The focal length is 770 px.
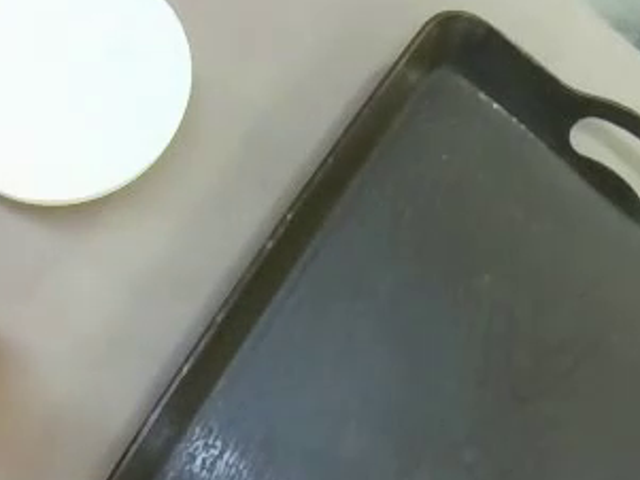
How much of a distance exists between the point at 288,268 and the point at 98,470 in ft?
0.428

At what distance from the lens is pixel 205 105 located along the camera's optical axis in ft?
1.270

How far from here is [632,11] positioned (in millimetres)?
1388

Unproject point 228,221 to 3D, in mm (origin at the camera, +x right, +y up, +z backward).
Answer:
(-44, 9, -374)

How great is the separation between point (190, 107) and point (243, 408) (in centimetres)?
15.3

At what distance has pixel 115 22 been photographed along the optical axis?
1.212 feet

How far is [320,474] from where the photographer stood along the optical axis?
0.345 metres

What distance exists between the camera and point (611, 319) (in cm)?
40.6

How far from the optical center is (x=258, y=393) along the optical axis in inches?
13.78

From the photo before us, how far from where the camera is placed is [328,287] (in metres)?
0.373

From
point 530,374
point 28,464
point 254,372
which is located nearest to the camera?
point 28,464

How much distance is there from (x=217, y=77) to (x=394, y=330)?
15.8cm

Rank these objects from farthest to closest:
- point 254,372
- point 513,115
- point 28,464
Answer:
point 513,115 > point 254,372 > point 28,464

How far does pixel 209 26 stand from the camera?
0.400 m

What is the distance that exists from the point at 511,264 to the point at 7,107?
0.265 metres

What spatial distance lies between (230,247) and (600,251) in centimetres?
20.6

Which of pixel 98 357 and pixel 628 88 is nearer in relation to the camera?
pixel 98 357

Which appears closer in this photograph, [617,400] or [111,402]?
[111,402]

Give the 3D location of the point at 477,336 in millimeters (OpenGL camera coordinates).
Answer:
(80, -48, -384)

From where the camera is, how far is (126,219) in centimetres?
36.1

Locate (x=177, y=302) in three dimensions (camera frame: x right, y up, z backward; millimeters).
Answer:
(-67, -28, -356)

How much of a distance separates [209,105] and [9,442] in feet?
0.625

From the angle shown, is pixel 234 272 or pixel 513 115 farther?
pixel 513 115
